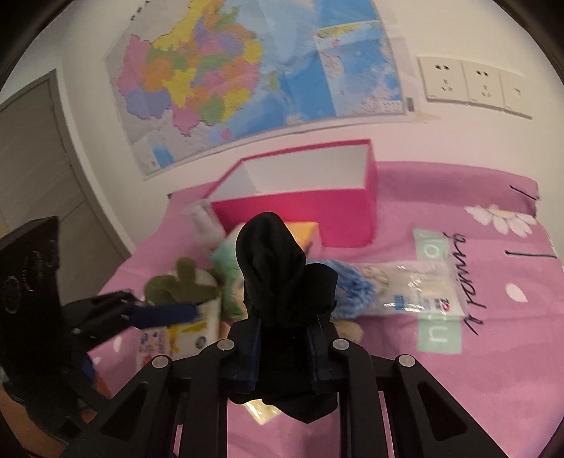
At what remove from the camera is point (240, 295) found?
0.24 m

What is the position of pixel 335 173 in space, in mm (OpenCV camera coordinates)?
(102, -146, 400)

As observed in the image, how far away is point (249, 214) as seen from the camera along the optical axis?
316 mm

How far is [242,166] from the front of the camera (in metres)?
0.46

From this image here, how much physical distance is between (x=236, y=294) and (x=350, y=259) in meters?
0.15

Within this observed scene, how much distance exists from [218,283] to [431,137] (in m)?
0.44

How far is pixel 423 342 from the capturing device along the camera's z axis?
0.16m

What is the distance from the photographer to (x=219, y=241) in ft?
0.98

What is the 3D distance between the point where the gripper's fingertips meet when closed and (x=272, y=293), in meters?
0.03

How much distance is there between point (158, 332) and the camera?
0.696 ft

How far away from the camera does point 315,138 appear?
0.40 m

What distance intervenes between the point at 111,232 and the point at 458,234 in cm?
171.2

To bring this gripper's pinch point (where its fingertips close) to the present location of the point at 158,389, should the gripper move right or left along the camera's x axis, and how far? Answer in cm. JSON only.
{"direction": "left", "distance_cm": 4.1}

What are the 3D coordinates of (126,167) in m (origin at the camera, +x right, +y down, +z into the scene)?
(-0.721, -0.368, 0.750)

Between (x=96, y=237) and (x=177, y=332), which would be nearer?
(x=177, y=332)

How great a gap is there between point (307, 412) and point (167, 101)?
71.4cm

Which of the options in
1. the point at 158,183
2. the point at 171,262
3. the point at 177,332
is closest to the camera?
the point at 177,332

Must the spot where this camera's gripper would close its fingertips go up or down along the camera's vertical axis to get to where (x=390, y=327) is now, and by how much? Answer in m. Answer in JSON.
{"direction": "down", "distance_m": 0.043}

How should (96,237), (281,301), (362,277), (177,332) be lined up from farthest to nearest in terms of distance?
(96,237) → (177,332) → (362,277) → (281,301)

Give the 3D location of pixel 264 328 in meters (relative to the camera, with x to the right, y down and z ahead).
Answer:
(-0.009, 0.038, 0.097)

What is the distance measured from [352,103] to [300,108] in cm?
10.4

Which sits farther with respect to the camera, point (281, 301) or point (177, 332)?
point (177, 332)

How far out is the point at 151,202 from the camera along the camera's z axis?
82.7 cm

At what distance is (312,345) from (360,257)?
0.21 m

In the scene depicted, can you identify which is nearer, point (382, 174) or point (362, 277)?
point (362, 277)

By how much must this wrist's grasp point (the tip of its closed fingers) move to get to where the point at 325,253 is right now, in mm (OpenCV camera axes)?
(57, -28, 172)

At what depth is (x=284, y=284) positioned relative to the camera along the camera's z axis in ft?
0.34
